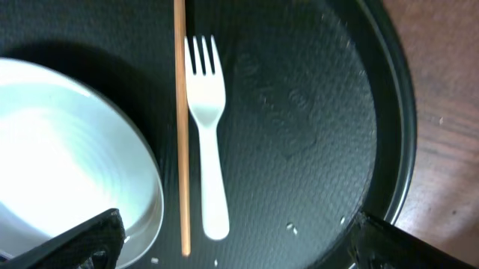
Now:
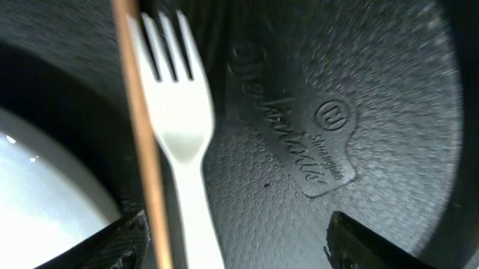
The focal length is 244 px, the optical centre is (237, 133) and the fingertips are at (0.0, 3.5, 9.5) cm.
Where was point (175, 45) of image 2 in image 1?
[207, 53]
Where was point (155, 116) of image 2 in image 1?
[190, 95]
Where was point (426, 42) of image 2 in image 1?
[345, 54]
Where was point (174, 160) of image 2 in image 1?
[199, 124]
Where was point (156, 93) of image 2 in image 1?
[192, 83]
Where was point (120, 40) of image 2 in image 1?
[175, 50]
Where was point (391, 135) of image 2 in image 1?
[333, 112]
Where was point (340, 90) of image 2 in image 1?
[301, 82]
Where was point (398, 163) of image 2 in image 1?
[340, 131]
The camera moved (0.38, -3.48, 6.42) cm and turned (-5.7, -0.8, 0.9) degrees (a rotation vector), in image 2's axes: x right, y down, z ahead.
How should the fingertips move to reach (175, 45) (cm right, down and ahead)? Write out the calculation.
In image 1: (207, 53)
Lens distortion: small
Corrected for the turn = (207, 53) rotated by (5.7, 0.8, -0.9) degrees = (208, 26)
Disparity in x = 208 − 175 = 33 px
Pixels from centre = 208 − 237 = -29 px
Depth = (focal length × move right − pixels from centre × move ahead) / disparity = (244 × 0.38 − (-29) × 6.42) / 33 = (92.72 − (-186.18)) / 33 = 278.9 / 33 = 8.5 cm
Right of the camera = (x − centre x) × depth / focal length = (175 − 237) × 8.5 / 244 = -2.2 cm
Down from the camera = (y − centre y) × depth / focal length = (45 − 133) × 8.5 / 244 = -3.1 cm
From the fingertips = (right, down, depth) − fingertips = (-2.2, -3.1, 8.5) − (0.0, 3.5, 9.5) = (-2.2, -6.6, -1.0) cm
Between the fingers? no
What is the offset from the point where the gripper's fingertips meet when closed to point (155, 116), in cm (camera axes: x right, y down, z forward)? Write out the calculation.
In image 1: (190, 95)
Lens distortion: small
Corrected for the turn = (190, 95) rotated by (5.7, 0.8, -0.9) degrees = (192, 71)
Disparity in y = 71 − 116 = -45 px
Pixels from centre = 71 − 133 = -62 px
Depth = (focal length × move down − pixels from centre × move ahead) / disparity = (244 × (-3.48) − (-62) × 6.42) / (-45) = (-849.12 − (-398.04)) / (-45) = -451.08 / (-45) = 10.0 cm
Right of the camera = (x − centre x) × depth / focal length = (155 − 237) × 10.0 / 244 = -3.4 cm
Down from the camera = (y − centre y) × depth / focal length = (116 − 133) × 10.0 / 244 = -0.7 cm
From the fingertips = (right, down, depth) − fingertips = (-3.4, -0.7, 10.0) − (0.0, 3.5, 9.5) = (-3.4, -4.2, 0.5) cm
Between the fingers? no
